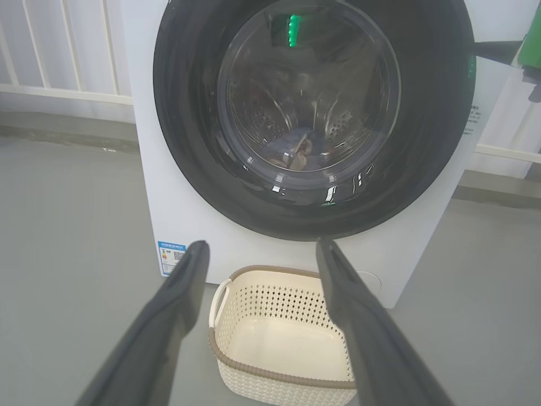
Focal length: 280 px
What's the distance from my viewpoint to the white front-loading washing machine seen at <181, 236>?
0.622 m.

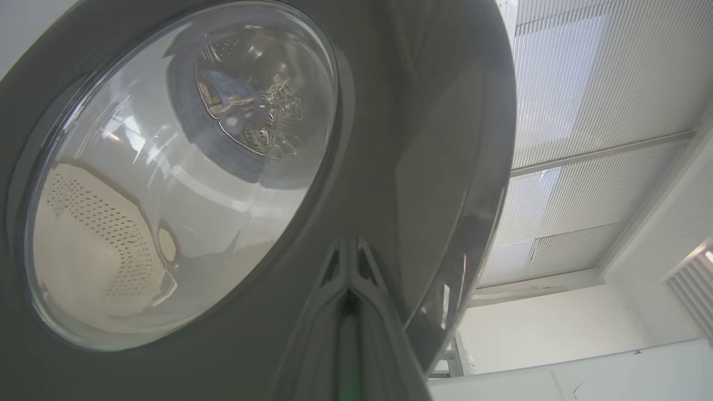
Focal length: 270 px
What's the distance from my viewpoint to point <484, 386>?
1.467 m.

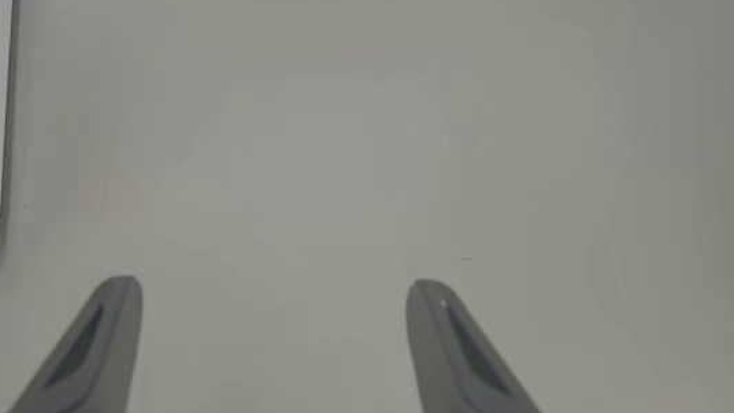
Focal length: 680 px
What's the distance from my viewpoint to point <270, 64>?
0.570 m.

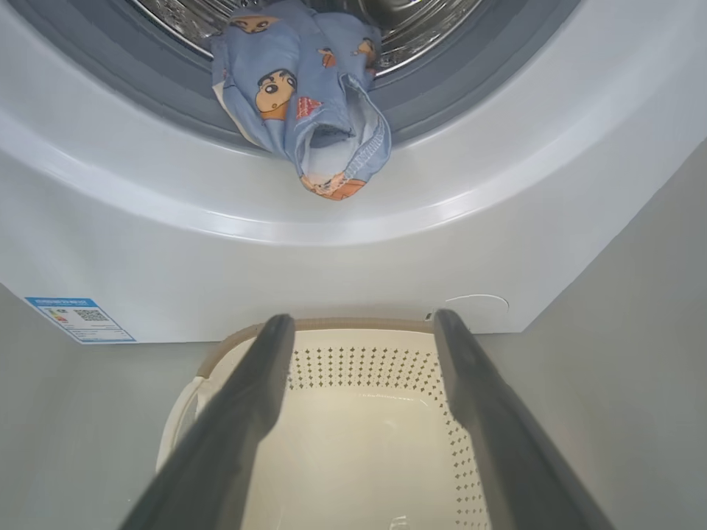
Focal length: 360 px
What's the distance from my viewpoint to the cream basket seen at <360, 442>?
0.430 m.

